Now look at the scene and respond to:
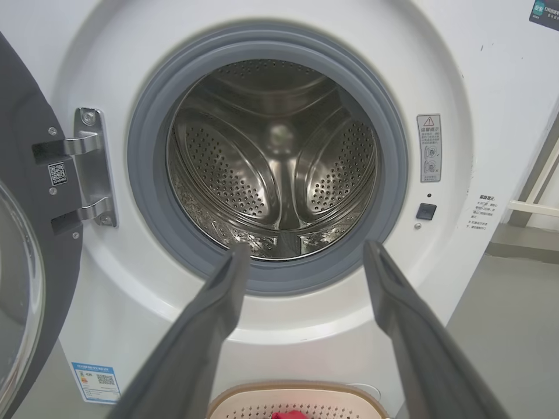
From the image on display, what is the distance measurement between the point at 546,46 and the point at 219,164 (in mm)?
574

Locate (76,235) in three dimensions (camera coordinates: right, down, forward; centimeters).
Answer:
(-21.5, 2.8, 31.6)

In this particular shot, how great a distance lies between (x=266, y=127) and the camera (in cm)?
65.4

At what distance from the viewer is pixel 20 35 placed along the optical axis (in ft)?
0.847

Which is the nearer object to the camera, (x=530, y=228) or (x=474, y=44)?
(x=474, y=44)

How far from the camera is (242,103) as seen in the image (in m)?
0.597

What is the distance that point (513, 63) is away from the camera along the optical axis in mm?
253

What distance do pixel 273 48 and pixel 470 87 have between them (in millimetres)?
202

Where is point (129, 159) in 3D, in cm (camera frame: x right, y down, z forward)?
(-16.6, -5.5, 32.7)

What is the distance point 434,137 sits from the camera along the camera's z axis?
305mm

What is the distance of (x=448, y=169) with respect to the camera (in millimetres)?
320

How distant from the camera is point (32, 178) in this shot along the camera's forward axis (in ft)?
0.839

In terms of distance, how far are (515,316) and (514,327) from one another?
5.8cm

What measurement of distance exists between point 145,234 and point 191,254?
0.204 ft

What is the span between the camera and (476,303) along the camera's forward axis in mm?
882

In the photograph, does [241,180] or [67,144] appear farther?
[241,180]

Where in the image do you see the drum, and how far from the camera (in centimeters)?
[276, 168], 70.0 centimeters

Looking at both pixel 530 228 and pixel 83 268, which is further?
pixel 530 228
